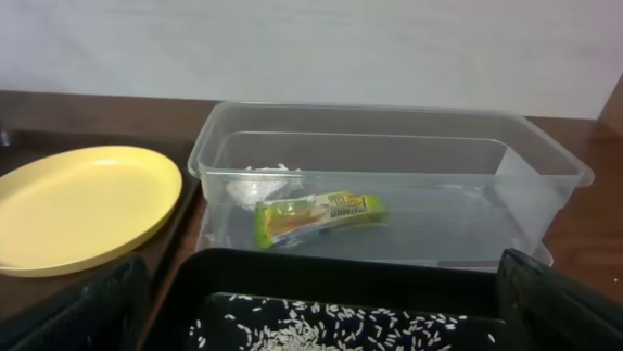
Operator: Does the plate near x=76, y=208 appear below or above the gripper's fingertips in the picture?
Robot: The plate near x=76, y=208 appears above the gripper's fingertips in the picture.
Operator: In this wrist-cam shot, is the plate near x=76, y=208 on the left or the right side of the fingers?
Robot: From what I can see, left.
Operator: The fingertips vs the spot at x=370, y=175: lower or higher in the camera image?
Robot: In the camera image, the fingertips appear lower than the spot at x=370, y=175.
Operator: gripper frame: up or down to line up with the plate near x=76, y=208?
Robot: It's down.
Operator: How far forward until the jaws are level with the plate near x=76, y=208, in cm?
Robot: 22.2 centimeters ahead.
